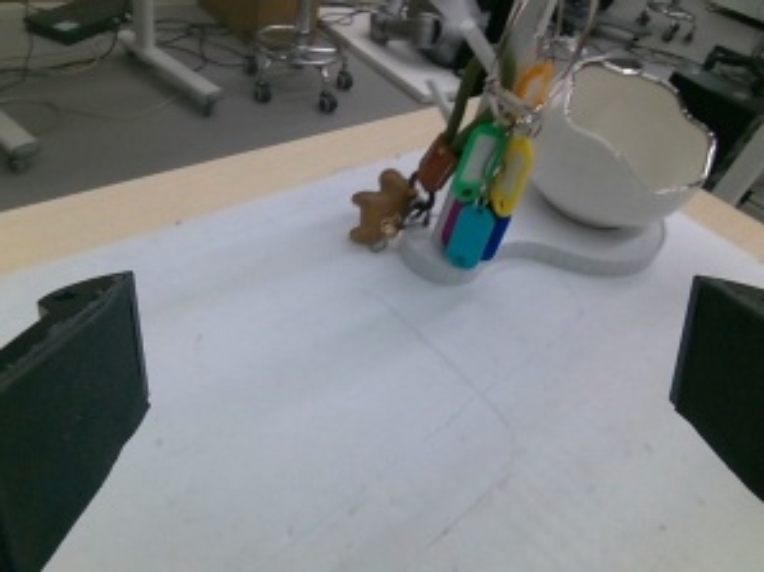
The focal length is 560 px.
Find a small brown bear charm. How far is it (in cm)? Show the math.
Position in the image: (384, 205)
Opposite edges: (351, 238), (407, 182)
Size in pixels = √((407 - 351)² + (238 - 182)²) = 79 px
Physical size ≈ 5.3 cm
Depth = focal length · physical size / size in pixels = 560 · 5.3 / 79 = 37.6 cm
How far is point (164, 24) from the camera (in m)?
2.142
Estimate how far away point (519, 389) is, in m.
0.310
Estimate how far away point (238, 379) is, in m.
0.279
